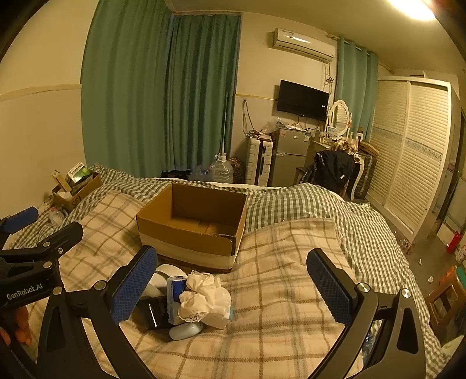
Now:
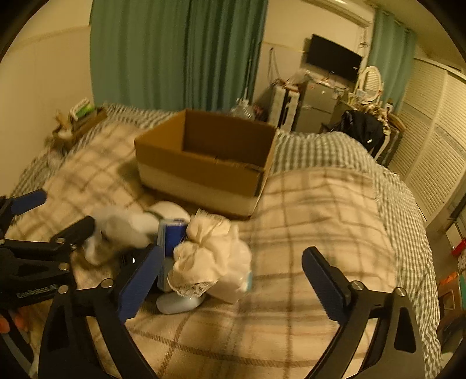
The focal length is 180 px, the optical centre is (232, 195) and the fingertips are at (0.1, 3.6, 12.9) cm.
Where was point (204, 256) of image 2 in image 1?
[200, 298]
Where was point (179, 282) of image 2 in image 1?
[185, 314]
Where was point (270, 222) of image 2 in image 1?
[246, 272]
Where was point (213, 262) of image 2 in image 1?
[205, 301]
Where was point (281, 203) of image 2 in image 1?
[255, 256]
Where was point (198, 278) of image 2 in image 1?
[197, 310]
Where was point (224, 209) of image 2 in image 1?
[210, 266]
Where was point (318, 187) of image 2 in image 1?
[284, 238]
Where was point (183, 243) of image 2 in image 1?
[185, 292]
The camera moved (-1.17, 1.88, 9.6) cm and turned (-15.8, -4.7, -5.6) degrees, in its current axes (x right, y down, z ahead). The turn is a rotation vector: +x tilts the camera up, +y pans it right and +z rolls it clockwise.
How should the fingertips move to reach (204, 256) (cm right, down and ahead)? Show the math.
Same point in image 1: (200, 298)
Lens distortion: too large to triangulate
Estimated depth ~ 14.2 cm
Right of the camera ~ -2.3 cm
Down from the camera ~ 5.0 cm
From the fingertips = (right, down, depth) - fingertips = (-2.3, 5.0, 14.2) - (0.1, 3.6, 12.9) = (-2.4, 1.4, 1.3) cm
Between the fingers? maybe
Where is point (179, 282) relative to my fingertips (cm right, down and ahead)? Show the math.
Same point in image 1: (185, 314)
Lens distortion: too large to triangulate
Estimated depth ~ 12.5 cm
Right of the camera ~ -4.2 cm
Down from the camera ~ 6.8 cm
From the fingertips = (right, down, depth) - fingertips = (-4.2, 6.8, 12.5) - (0.1, 3.6, 12.9) = (-4.3, 3.2, -0.4) cm
Between the fingers? no
